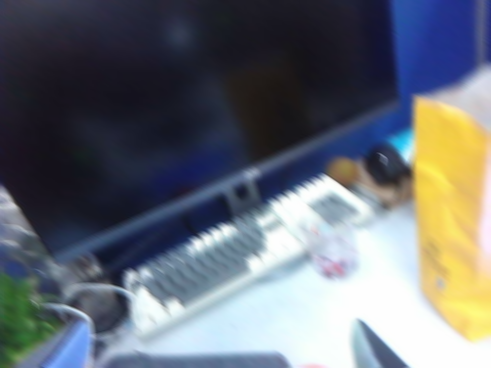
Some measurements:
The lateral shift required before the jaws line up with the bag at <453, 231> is 21.1 centimeters right.
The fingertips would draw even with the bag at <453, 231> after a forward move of 22.5 centimeters.
